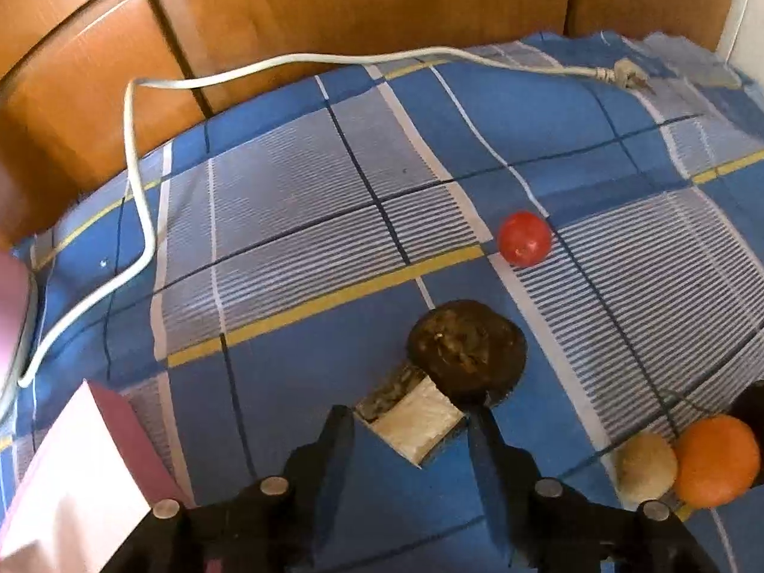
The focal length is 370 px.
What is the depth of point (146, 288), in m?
0.174
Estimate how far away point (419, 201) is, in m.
0.189
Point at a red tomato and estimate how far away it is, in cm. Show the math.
Position in the image: (524, 240)
Endpoints: (500, 227), (549, 252)
Span in pixels = √((549 - 500)² + (252 - 227)²) = 55 px
Actual span ≈ 2.5 cm
Depth = focal length · actual span / span in pixels = 370 · 2.5 / 55 = 16.8 cm
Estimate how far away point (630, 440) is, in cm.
13.0
